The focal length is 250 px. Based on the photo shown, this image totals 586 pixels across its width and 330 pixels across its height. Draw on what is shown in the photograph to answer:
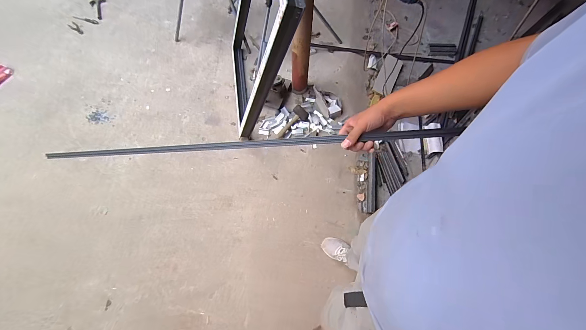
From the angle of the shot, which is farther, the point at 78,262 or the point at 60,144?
the point at 60,144

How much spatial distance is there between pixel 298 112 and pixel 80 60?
1694 mm

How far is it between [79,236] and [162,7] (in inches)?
68.18

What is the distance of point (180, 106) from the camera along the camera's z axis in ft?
5.609

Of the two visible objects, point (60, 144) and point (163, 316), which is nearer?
point (163, 316)

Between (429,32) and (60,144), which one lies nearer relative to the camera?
(60,144)

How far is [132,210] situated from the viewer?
1500 mm

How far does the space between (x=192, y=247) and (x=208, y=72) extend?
3.984 feet

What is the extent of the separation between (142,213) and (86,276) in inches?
16.95

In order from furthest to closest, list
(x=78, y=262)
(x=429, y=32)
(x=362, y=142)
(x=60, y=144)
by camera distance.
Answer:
(x=429, y=32)
(x=60, y=144)
(x=78, y=262)
(x=362, y=142)

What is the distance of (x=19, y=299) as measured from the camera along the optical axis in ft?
4.408

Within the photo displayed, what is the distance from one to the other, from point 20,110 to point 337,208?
7.268 ft

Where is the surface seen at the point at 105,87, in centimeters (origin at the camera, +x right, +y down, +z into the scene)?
(-134.4, -55.5, 177.5)

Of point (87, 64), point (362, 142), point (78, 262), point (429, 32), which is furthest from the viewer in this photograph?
point (429, 32)

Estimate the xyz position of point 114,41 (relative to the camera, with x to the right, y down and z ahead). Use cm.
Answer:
(-138.7, -96.0, 191.4)

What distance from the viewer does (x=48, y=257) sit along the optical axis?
1.408m

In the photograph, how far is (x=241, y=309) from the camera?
129.5 centimetres

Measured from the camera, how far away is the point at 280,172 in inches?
61.52

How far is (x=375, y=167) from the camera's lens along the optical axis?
1.538 meters

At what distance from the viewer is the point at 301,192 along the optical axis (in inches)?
59.92

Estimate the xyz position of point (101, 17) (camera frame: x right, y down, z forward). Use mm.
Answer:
(-1521, -1176, 1966)

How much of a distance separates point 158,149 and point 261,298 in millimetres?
984

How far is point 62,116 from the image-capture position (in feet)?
5.557
